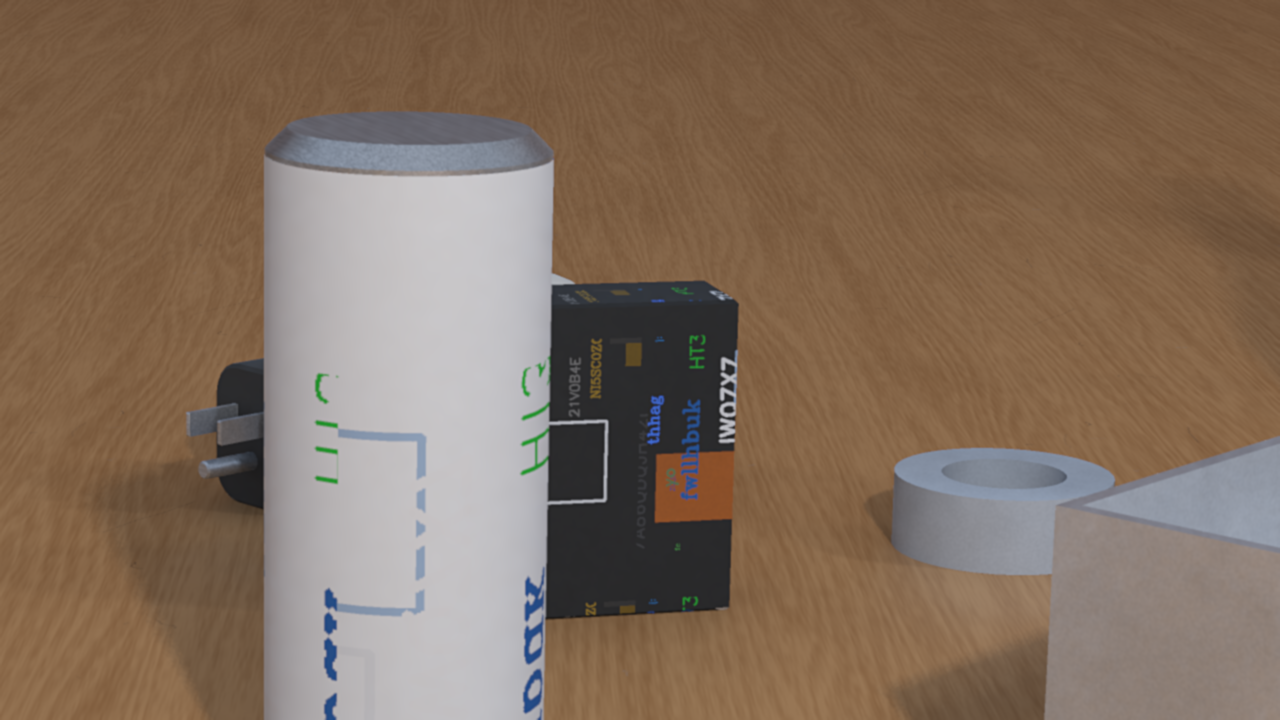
If you stretched a string from the spot at pixel x=407, y=268 straight to the spot at pixel x=990, y=470, how long would it be?
=> 30.6 cm
If you stretched a string from the spot at pixel x=748, y=218 straight to the spot at pixel x=1037, y=115, how long would it be?
=> 38.2 cm
If you stretched a string from the spot at pixel x=486, y=701 straight to the spot at pixel x=452, y=157, how long would it be?
=> 10.1 cm
The spot at pixel x=748, y=218 closer than the spot at pixel x=486, y=701? Answer yes or no.
=> No
